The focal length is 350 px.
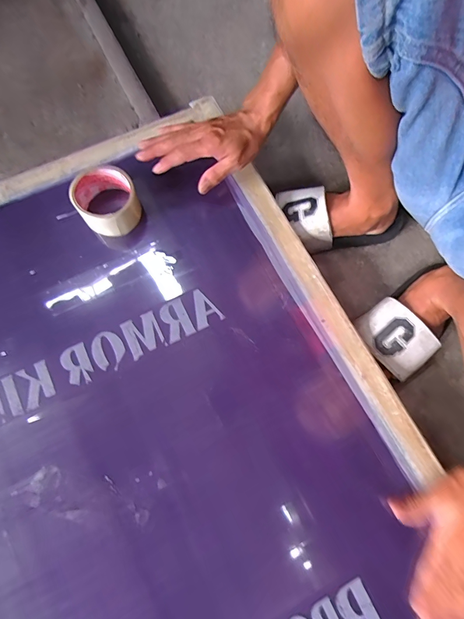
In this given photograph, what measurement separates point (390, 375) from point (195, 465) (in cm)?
29.8

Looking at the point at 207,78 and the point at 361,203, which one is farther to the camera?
the point at 207,78

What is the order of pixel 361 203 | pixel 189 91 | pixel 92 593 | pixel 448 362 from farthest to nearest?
pixel 189 91
pixel 448 362
pixel 361 203
pixel 92 593

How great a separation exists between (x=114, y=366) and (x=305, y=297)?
276 mm

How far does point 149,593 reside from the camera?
0.39 m

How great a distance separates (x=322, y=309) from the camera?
494 mm

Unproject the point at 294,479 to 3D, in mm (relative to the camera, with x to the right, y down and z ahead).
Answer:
(78, 214, 443)

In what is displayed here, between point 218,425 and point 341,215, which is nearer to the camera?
point 218,425

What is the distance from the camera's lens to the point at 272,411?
1.520ft

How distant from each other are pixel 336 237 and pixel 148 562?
0.51 meters

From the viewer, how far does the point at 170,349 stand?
0.47 metres

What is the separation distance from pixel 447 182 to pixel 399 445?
0.32 metres

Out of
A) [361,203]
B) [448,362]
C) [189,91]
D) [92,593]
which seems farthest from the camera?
[189,91]

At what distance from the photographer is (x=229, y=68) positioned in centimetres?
71.4

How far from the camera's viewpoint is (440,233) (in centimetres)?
43.8

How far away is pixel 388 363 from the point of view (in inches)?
19.58

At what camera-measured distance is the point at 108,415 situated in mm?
448

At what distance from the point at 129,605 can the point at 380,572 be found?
11.24 inches

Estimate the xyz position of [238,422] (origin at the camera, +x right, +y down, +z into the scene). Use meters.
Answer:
(0.008, 0.146, 0.456)

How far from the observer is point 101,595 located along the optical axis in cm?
39.2

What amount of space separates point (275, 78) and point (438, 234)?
29.0cm

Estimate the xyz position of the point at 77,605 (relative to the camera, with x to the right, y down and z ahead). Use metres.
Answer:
(-0.170, 0.326, 0.389)
